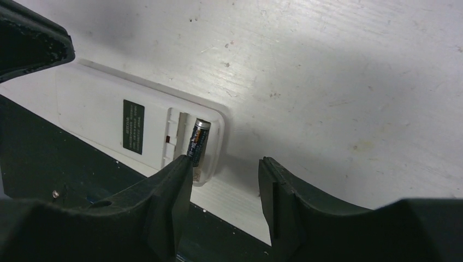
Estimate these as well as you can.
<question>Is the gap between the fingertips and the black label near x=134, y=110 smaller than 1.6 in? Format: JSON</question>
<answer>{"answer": false}</answer>
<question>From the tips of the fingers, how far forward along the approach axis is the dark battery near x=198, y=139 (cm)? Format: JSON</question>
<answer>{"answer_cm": 1.2}</answer>
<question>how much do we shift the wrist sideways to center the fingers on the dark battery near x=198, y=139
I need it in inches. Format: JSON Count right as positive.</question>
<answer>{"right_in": -0.7}</answer>
